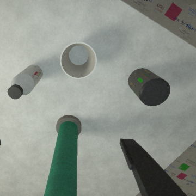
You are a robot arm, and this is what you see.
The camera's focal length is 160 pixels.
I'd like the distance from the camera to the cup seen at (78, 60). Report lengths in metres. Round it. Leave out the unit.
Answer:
0.45
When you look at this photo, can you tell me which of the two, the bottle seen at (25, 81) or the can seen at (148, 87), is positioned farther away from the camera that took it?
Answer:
can
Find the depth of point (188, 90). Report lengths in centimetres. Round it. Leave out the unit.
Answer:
54
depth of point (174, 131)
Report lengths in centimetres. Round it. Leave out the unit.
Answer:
60
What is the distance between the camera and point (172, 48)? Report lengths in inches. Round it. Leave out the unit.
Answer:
19
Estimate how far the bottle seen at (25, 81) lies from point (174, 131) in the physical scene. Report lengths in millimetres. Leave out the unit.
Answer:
533
